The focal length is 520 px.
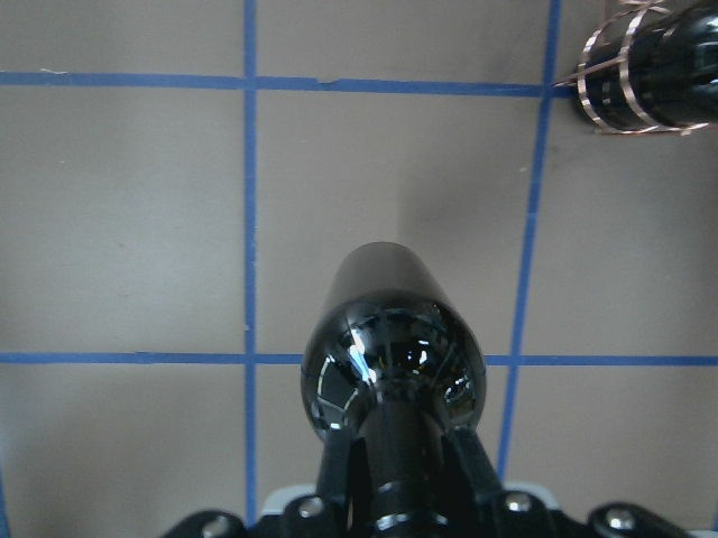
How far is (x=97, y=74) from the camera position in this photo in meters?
0.413

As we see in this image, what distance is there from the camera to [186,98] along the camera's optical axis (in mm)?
420

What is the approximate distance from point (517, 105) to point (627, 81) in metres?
0.118

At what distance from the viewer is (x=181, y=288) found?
45.5cm

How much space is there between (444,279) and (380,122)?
14.8 centimetres

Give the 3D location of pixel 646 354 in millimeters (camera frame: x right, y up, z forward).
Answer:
(267, -85, 491)

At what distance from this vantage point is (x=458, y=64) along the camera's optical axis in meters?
0.424

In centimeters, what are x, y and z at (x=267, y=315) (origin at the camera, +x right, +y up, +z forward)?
(-8.8, -4.5, 46.5)

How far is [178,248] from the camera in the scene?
0.447 m

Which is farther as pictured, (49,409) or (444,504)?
(49,409)

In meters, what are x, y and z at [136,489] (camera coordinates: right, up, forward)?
(-0.221, -0.216, 0.499)

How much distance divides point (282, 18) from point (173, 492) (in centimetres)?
44.3

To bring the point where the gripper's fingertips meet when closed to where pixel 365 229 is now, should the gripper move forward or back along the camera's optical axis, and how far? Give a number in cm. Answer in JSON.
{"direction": "forward", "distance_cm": 29.1}

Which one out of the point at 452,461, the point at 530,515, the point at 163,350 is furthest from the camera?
the point at 163,350

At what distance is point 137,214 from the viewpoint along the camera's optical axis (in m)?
0.439

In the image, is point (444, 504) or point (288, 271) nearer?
point (444, 504)

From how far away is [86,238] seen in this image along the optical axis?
442 millimetres

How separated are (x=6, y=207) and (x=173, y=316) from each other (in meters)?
0.164

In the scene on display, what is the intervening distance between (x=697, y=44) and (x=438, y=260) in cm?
24.6

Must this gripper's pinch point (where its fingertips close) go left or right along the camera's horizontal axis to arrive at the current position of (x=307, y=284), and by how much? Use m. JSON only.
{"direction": "left", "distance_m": 0.062}

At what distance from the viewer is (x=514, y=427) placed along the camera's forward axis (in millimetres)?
502

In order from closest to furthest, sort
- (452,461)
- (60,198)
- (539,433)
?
(452,461) → (60,198) → (539,433)

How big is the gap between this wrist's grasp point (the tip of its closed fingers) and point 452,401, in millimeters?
33

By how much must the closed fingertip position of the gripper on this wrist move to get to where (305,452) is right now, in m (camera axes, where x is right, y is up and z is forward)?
(-0.068, -0.119, 0.338)

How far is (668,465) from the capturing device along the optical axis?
52.0 cm

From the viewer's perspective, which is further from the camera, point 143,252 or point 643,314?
point 643,314

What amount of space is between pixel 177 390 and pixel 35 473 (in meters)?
0.165
